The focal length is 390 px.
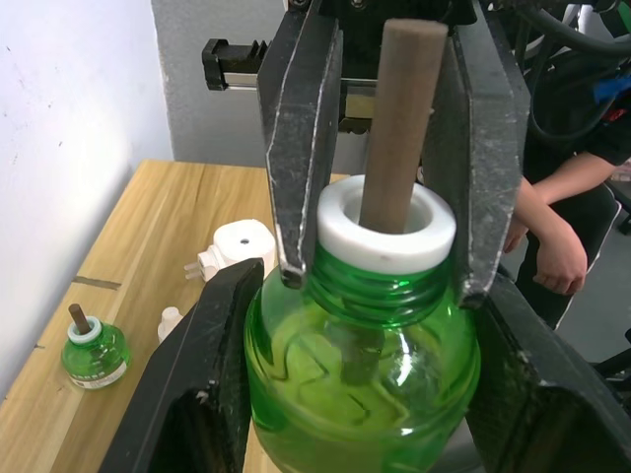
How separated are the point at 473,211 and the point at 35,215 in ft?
1.226

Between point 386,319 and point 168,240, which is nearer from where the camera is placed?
point 386,319

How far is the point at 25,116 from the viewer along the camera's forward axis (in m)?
0.311

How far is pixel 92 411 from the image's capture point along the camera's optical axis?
283 mm

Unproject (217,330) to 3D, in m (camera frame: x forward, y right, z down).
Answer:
(0.065, -0.016, 0.016)

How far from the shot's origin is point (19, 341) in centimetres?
31.6

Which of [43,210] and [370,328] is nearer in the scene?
[370,328]

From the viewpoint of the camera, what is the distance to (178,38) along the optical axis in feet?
2.020

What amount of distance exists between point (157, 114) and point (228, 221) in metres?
0.298

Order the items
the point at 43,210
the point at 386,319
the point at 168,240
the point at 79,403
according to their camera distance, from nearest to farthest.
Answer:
the point at 386,319, the point at 79,403, the point at 43,210, the point at 168,240

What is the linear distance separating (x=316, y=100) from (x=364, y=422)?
5.5 centimetres

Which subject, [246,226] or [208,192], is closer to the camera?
[246,226]

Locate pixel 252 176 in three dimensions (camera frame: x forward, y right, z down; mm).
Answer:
(524, -79, -77)

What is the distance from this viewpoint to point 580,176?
78.1 centimetres

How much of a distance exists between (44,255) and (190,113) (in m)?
0.427

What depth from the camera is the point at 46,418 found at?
27.7 centimetres

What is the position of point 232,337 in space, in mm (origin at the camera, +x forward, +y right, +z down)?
(66, -13, 17)

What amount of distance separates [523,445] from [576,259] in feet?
2.742

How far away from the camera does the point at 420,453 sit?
0.067m

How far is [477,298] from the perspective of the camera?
65 millimetres

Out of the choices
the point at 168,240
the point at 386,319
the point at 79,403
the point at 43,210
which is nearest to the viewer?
the point at 386,319

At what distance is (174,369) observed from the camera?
61 mm
